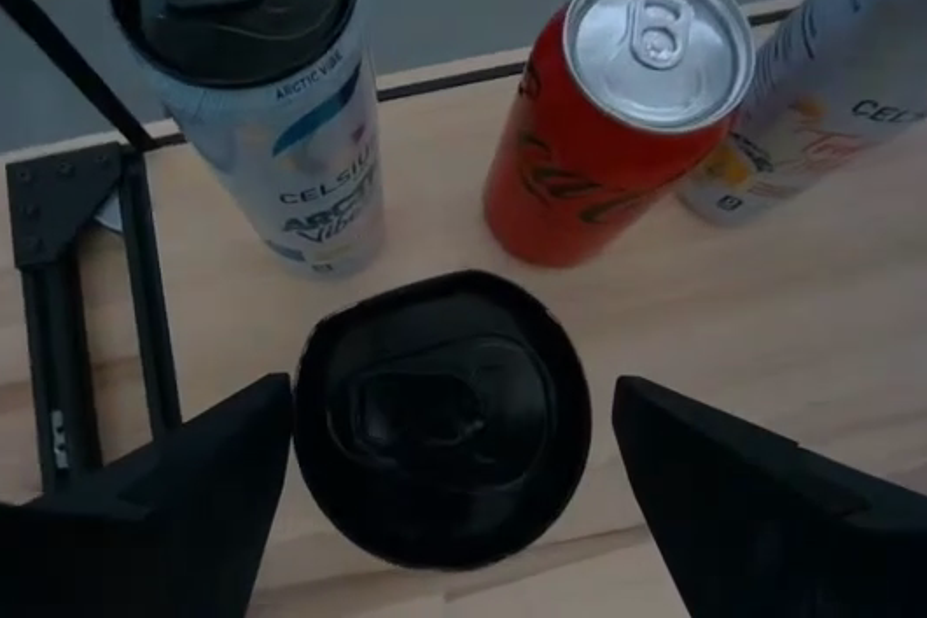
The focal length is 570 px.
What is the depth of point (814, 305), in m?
0.268
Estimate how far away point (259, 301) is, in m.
0.265
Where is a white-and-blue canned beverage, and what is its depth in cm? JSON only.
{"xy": [254, 51], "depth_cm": 12.0}
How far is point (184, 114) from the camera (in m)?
0.128
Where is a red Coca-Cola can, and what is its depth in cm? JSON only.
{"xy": [639, 74], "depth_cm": 15.4}
